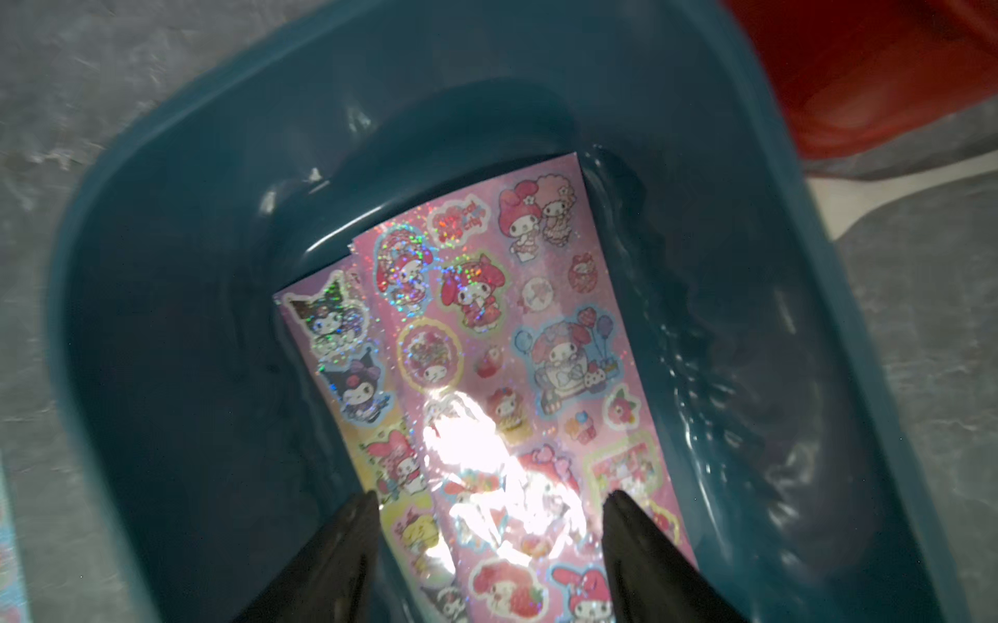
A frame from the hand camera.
the dark teal storage box at x=414, y=98 left or right of hand ... left
measured fingertip distance to the pink sticker sheet at x=483, y=271 ... 2.8 in
jaw tips to the dark teal storage box at x=414, y=98 forward along the gripper's pointing direction ... 1.8 in
